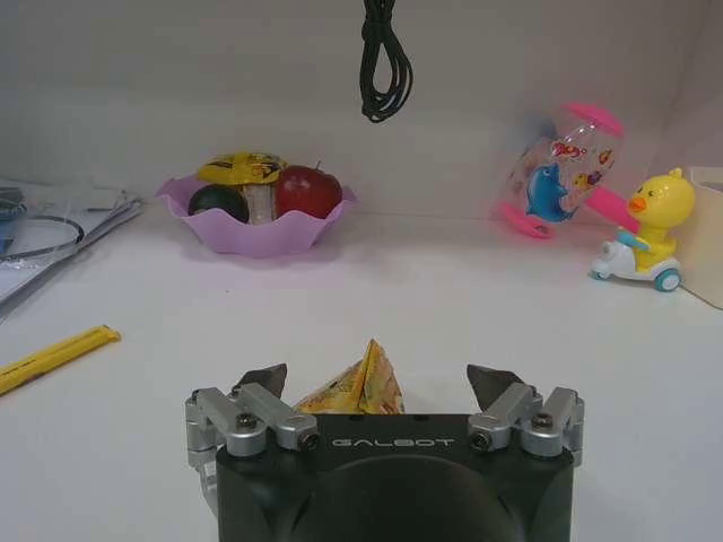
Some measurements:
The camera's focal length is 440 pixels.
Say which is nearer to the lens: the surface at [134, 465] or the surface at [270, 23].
The surface at [134, 465], by the look of it.
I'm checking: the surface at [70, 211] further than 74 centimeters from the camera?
no
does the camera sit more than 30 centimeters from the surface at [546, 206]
yes
